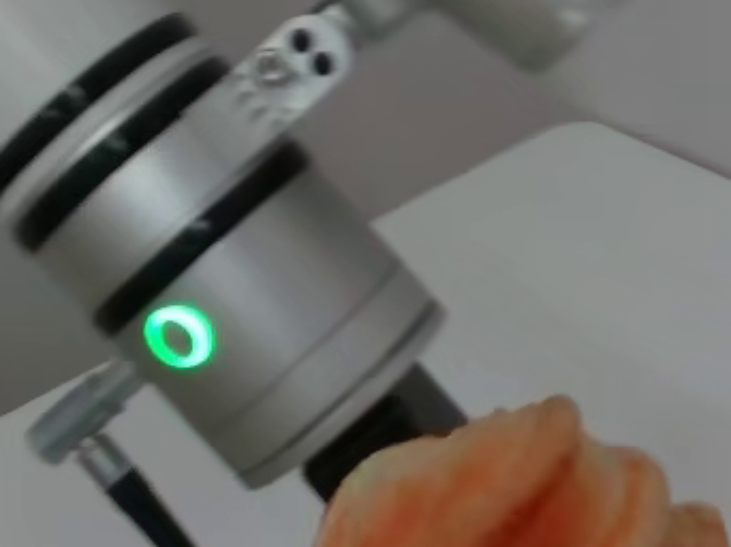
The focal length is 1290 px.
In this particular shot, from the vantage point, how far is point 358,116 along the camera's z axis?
1091 millimetres

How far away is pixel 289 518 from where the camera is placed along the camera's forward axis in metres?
0.566

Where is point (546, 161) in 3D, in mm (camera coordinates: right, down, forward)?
(108, -67, 770)

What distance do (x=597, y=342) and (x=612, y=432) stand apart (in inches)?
2.58

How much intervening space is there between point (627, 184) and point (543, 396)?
18.2cm

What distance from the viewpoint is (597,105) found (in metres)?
0.766

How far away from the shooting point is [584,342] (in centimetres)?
61.4

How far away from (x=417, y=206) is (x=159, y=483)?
24.6 centimetres

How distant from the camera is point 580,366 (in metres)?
0.599

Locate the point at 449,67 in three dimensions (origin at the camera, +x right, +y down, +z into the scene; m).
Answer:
(0.059, -0.144, 0.895)

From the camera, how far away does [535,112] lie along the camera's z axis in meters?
0.833

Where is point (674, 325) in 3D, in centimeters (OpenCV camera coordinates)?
(14.3, 2.4, 60.6)

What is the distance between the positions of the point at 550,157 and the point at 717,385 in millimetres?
245

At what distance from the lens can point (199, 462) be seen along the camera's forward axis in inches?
24.27

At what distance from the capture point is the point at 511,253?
0.697 meters

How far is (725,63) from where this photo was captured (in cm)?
63.8
